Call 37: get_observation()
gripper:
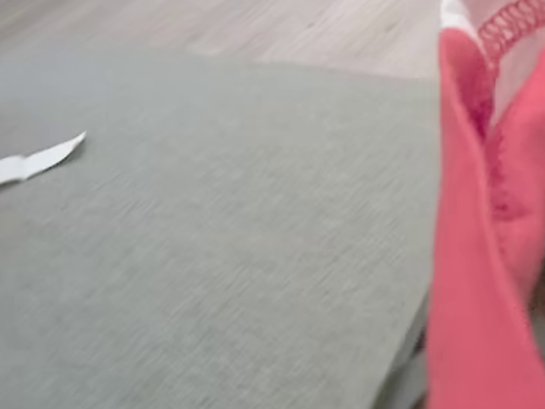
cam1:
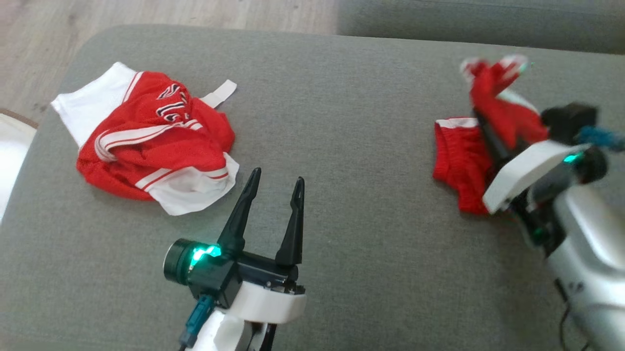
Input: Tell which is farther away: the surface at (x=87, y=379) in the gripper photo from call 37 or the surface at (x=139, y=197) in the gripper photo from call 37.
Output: surface at (x=139, y=197) in the gripper photo from call 37
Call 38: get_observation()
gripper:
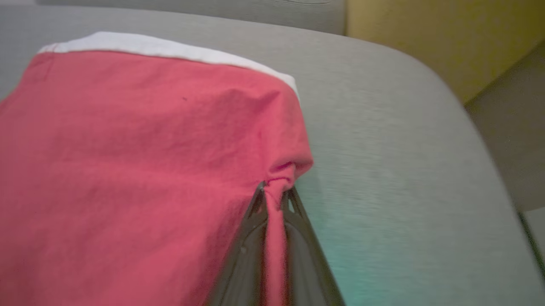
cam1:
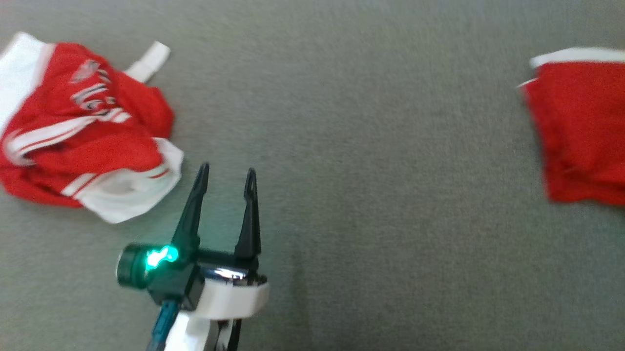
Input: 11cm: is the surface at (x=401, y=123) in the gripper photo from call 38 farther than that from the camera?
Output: yes
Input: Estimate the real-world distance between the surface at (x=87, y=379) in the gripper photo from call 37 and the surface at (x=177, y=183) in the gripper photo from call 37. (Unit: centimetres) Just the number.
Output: 11.2
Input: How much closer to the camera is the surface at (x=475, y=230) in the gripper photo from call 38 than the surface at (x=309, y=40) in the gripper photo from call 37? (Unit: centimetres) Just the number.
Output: 110.2
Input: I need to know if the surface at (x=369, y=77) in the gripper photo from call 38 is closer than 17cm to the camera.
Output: no
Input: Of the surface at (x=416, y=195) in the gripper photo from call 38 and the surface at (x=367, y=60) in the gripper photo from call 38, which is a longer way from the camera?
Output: surface at (x=367, y=60) in the gripper photo from call 38
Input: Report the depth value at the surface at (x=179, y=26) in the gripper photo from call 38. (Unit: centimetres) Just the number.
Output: 21.9
